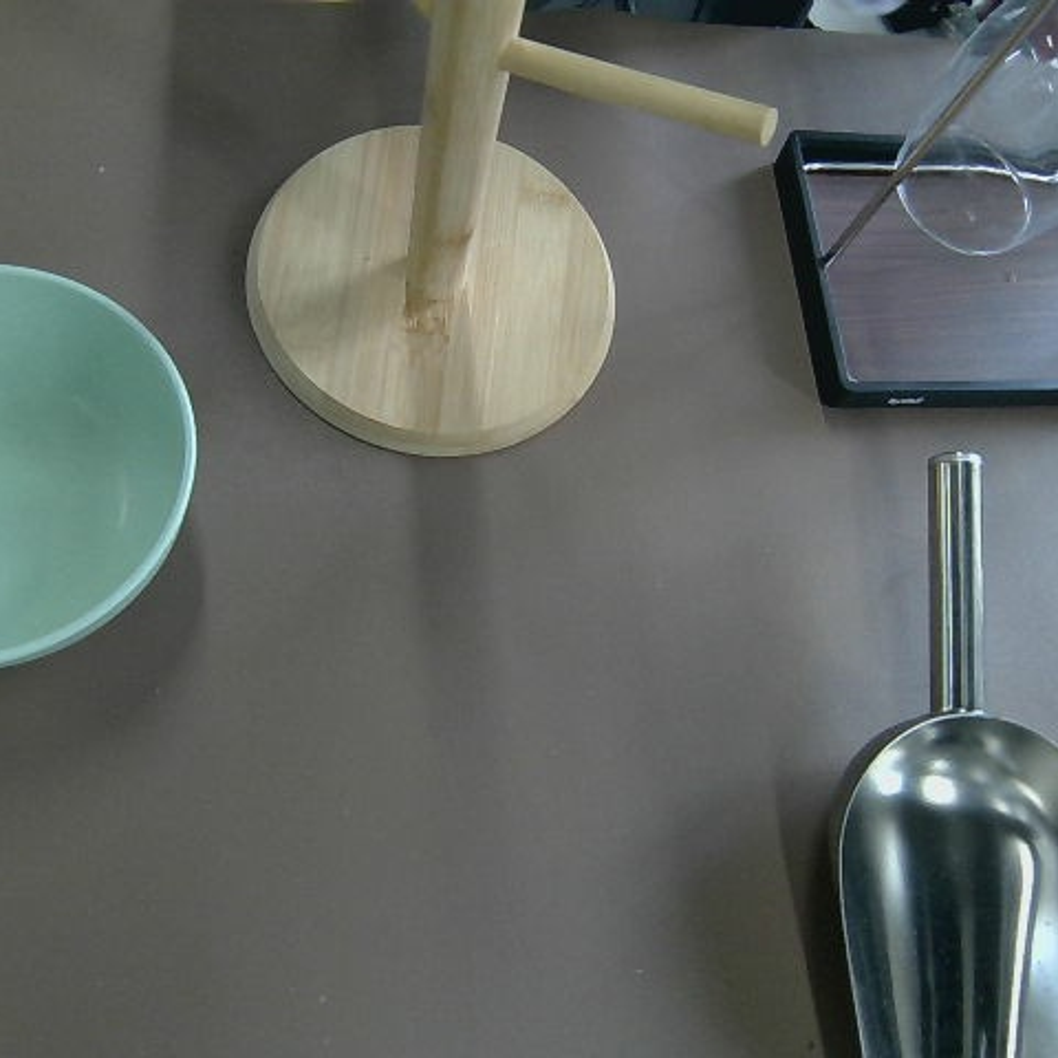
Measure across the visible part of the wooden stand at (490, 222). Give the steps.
True span ~ 12.9 cm
Edge pixels: (366, 133), (614, 312)
Apparent span = sqrt((614 - 366)**2 + (312 - 133)**2) = 306 px
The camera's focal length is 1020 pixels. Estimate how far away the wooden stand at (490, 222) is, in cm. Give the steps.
Distance from the camera = focal length * true span / apparent span = 1020 * 12.9 / 306 = 43.0 cm
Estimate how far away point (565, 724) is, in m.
0.369
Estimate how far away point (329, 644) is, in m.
0.365
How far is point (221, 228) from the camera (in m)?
0.414
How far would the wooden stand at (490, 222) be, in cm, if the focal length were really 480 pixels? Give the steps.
Distance from the camera = focal length * true span / apparent span = 480 * 12.9 / 306 = 20.2 cm
